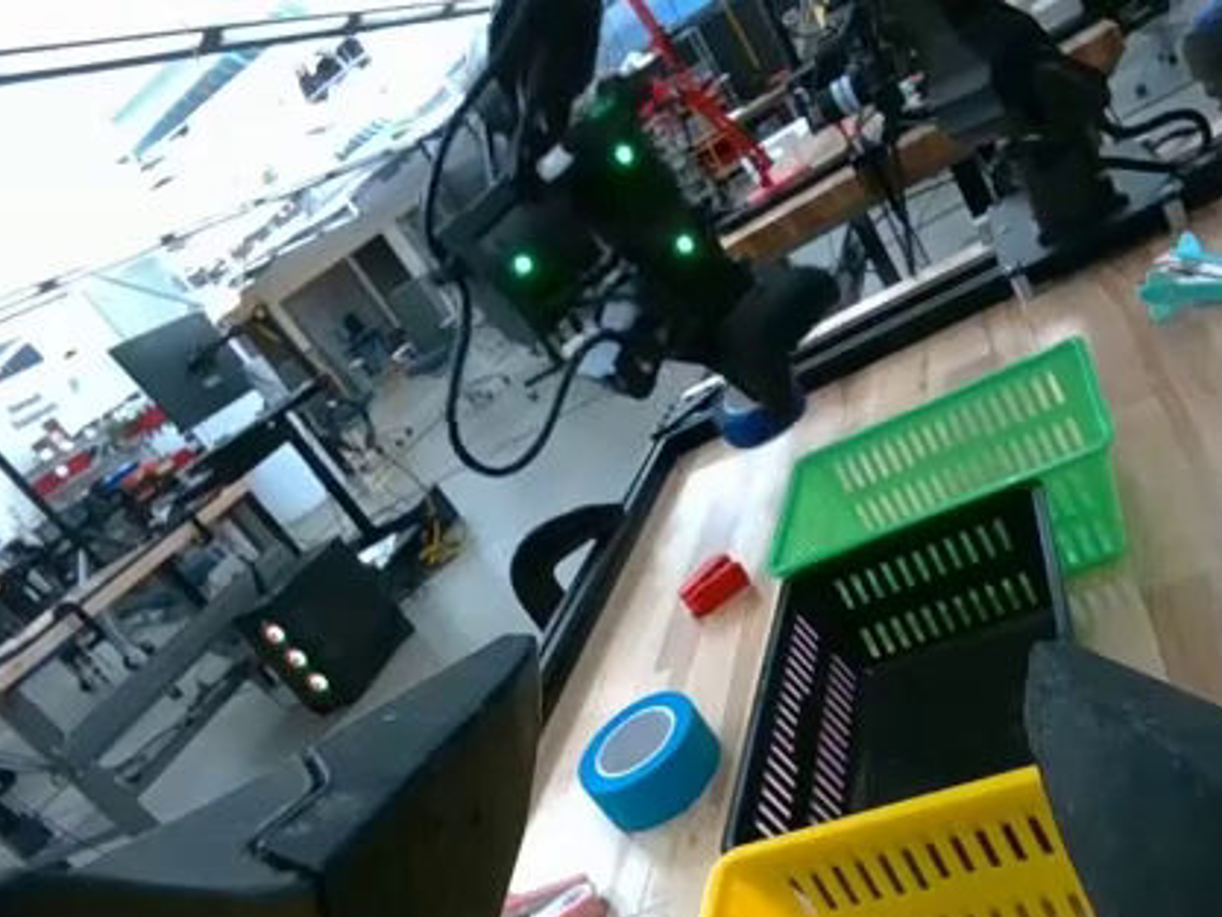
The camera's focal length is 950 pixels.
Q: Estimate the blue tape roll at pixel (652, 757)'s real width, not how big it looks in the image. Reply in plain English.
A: To grasp the blue tape roll at pixel (652, 757), the gripper must open about 0.058 m.
